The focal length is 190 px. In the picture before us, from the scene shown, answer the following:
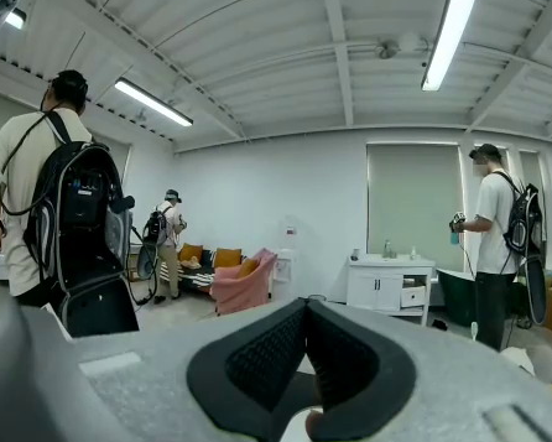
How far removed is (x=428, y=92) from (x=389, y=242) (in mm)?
2056

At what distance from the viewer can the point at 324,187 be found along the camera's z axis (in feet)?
8.89

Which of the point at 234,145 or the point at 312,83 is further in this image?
the point at 234,145

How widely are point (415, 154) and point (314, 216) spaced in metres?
1.84

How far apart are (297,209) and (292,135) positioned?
50.96 inches

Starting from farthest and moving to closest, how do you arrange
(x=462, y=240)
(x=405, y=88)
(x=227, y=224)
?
(x=227, y=224) → (x=462, y=240) → (x=405, y=88)

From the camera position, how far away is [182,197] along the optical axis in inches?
152.98

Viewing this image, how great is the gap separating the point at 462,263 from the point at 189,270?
416.5 cm

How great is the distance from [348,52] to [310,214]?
2.13 m

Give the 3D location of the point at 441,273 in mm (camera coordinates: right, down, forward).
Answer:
(1927, 662, 1673)

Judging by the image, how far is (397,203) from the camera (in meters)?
2.31

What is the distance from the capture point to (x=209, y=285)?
259.2 centimetres

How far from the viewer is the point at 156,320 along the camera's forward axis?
1.91m

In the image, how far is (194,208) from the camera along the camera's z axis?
3701 millimetres

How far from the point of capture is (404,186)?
228.6cm

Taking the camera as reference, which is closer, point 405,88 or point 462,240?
point 405,88

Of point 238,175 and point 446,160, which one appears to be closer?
point 446,160

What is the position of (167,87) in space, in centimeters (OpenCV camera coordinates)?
(-139.2, -159.1, 187.9)

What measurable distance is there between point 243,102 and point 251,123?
22.40 inches

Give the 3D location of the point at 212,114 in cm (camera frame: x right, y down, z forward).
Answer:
(-98.4, -154.4, 251.5)

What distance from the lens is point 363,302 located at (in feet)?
6.37

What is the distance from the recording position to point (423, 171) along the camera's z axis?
2.18 metres

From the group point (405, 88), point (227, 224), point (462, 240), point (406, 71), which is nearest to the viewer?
point (406, 71)
